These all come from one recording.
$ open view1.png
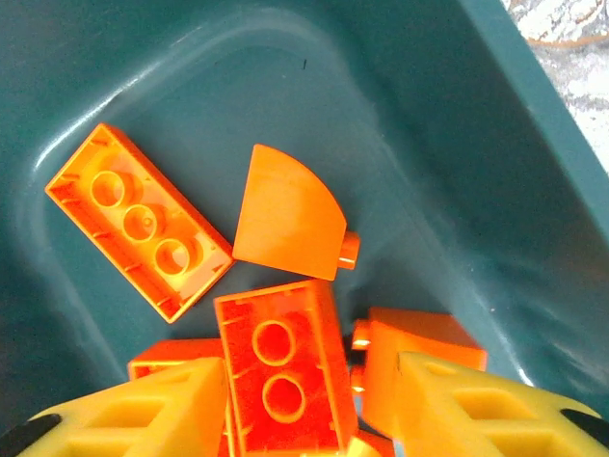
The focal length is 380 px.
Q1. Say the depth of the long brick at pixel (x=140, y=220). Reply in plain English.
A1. Estimated at 13.0 cm.

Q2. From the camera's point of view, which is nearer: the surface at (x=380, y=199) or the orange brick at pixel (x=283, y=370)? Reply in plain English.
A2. The orange brick at pixel (x=283, y=370) is nearer.

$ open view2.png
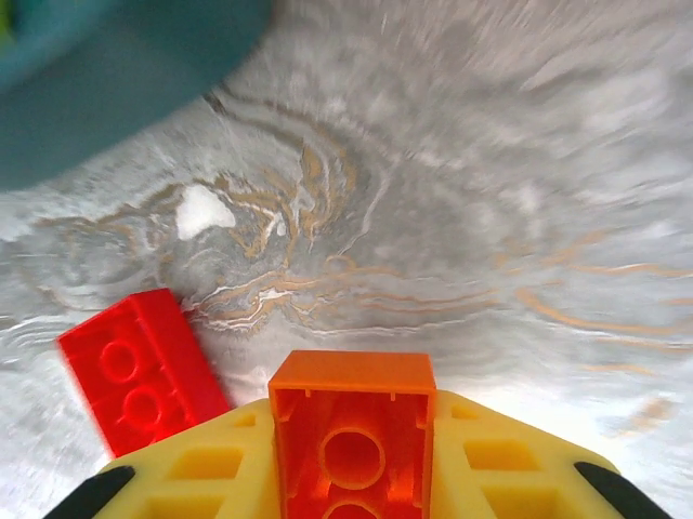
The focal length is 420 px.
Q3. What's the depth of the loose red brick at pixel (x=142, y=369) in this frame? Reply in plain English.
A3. 12.6 cm from the camera.

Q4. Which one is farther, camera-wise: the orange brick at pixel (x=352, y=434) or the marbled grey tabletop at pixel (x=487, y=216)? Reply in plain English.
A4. It would be the marbled grey tabletop.

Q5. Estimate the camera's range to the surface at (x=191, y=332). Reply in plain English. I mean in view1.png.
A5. Looks like 13.8 cm.

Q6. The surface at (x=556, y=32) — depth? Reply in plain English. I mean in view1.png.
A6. Somewhere near 12.1 cm.

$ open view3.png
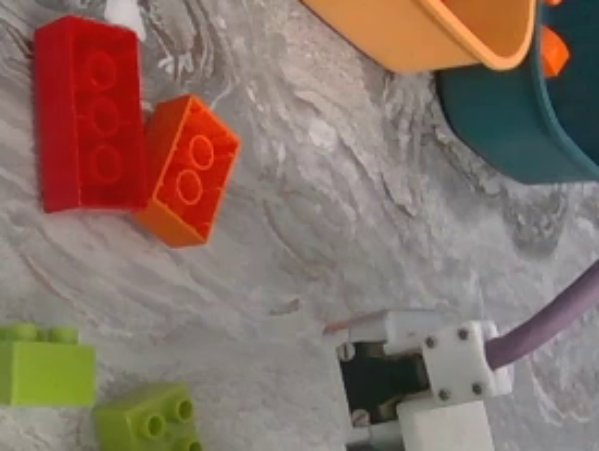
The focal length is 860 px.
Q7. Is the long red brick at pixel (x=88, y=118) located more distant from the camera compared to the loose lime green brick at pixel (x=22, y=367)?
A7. yes

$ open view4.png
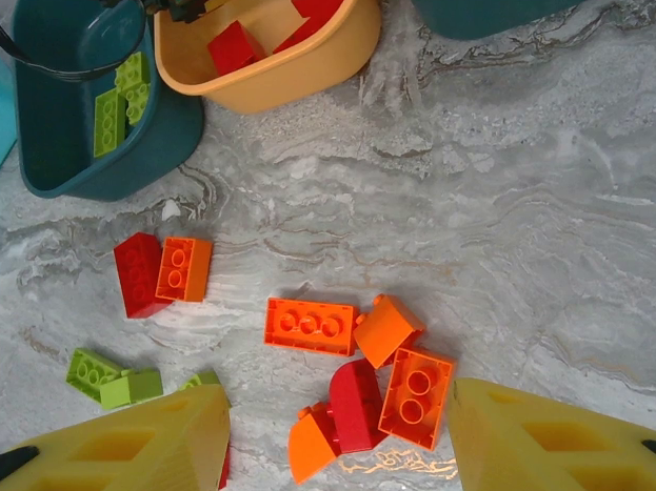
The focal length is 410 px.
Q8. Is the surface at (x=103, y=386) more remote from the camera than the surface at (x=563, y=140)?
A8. yes

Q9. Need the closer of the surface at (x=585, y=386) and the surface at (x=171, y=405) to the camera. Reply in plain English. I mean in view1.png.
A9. It looks like the surface at (x=171, y=405) is nearer.

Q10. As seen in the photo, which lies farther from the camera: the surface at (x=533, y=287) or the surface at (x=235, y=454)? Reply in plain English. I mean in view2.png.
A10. It's the surface at (x=533, y=287).

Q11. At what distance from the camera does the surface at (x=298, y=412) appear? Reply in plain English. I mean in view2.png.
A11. Somewhere near 8.3 cm.

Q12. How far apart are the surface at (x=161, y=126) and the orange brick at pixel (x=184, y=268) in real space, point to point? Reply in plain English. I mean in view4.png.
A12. The distance is about 10.8 cm.

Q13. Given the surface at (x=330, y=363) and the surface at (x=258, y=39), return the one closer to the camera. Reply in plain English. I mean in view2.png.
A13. The surface at (x=330, y=363) is the nearer one.

